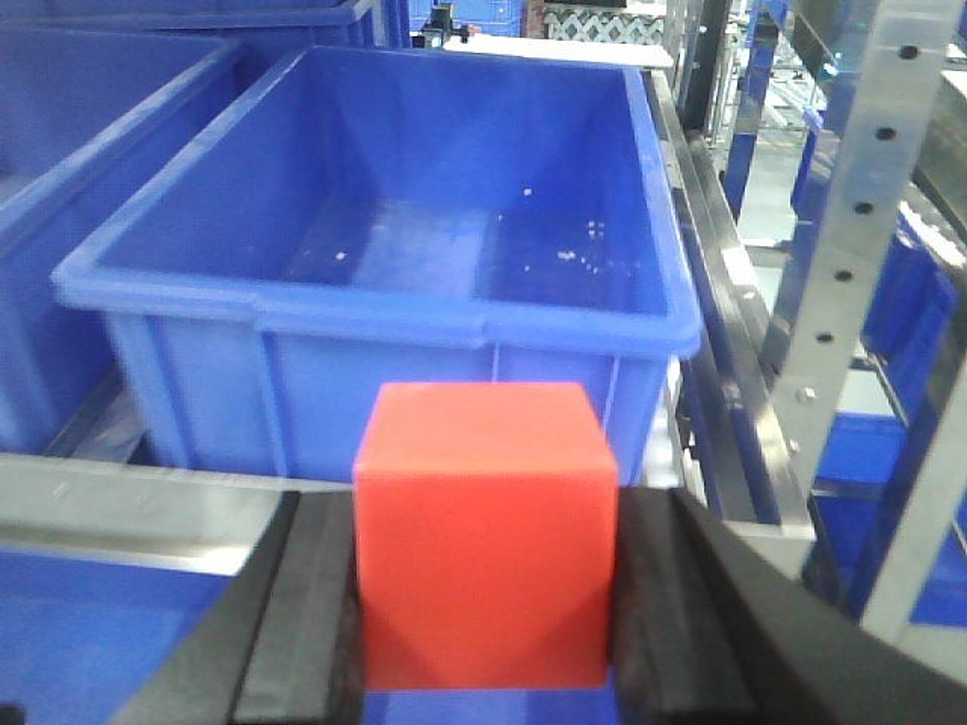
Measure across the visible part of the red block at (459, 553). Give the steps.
Real size ~ 3.4 cm
Edge pixels: (357, 553), (615, 553)
Size in pixels = 615 - 357 = 258 px
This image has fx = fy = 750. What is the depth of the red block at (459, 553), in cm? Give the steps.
Depth = focal length * real size / size in pixels = 750 * 3.4 / 258 = 9.9 cm
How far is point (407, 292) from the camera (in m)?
0.706
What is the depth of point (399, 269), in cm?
74.8
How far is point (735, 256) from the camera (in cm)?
80.4
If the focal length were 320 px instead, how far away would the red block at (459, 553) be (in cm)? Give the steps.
Depth = focal length * real size / size in pixels = 320 * 3.4 / 258 = 4.2 cm
